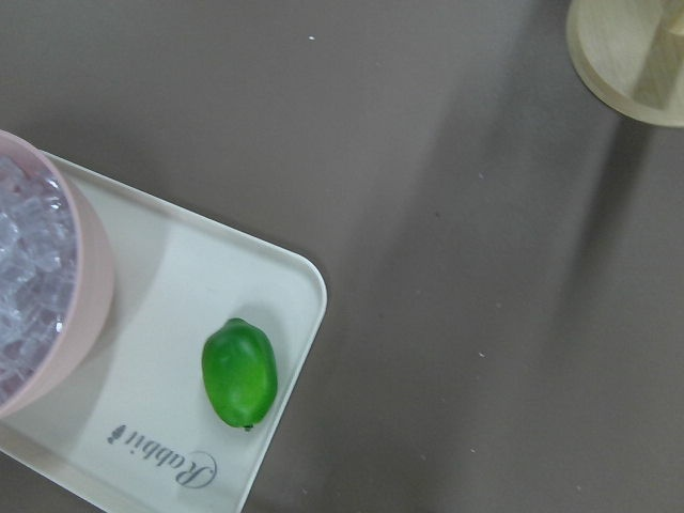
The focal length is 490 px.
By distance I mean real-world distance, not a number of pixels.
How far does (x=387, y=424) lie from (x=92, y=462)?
224 mm

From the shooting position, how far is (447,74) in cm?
39.1

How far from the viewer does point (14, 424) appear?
0.385 m

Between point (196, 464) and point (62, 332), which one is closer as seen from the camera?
point (62, 332)

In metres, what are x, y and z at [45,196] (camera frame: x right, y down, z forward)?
(-0.209, -0.041, 0.346)

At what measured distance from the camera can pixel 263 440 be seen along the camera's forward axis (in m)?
0.354

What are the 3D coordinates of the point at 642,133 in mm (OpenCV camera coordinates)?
(219, -89, 361)

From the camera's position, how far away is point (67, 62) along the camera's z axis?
17.50 inches

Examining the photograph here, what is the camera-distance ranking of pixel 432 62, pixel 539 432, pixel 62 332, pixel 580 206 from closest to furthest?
pixel 62 332
pixel 539 432
pixel 580 206
pixel 432 62

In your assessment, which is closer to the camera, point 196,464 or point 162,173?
point 196,464

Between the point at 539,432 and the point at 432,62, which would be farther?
the point at 432,62

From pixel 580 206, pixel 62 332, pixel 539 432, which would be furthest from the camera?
pixel 580 206

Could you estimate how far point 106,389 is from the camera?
14.97 inches

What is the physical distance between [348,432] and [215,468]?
3.96 inches

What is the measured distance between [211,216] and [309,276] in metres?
0.097

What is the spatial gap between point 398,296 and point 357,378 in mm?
66

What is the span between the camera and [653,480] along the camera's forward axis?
31.8 centimetres

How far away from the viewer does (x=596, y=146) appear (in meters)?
0.364

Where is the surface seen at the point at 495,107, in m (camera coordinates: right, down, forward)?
(0.117, -0.114, 0.380)

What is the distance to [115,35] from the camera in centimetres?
44.2

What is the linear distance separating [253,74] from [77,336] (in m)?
0.247

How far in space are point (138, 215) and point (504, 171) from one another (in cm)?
29.2

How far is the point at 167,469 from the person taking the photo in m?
0.361
